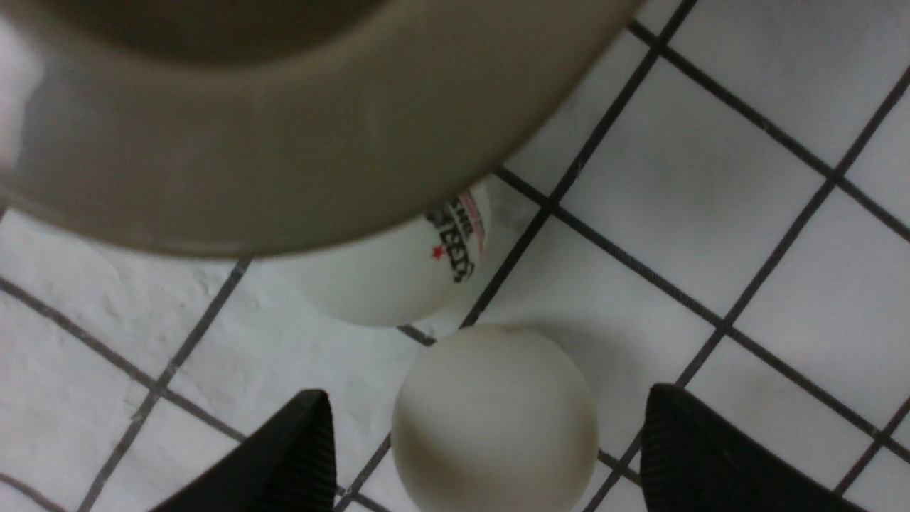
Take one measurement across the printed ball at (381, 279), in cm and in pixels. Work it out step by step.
True size ≈ 3.4 cm
Edges: (316, 307), (486, 236)
Size in the image = √((486 - 316)² + (307 - 236)²) = 184 px
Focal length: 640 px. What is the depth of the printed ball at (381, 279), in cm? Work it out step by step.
Depth = focal length × true size / size in the image = 640 × 3.4 / 184 = 11.8 cm
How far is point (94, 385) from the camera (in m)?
0.142
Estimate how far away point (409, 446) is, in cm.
12.2
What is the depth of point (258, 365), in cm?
14.4
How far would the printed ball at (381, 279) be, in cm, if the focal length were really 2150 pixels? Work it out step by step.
Depth = focal length × true size / size in the image = 2150 × 3.4 / 184 = 39.7 cm
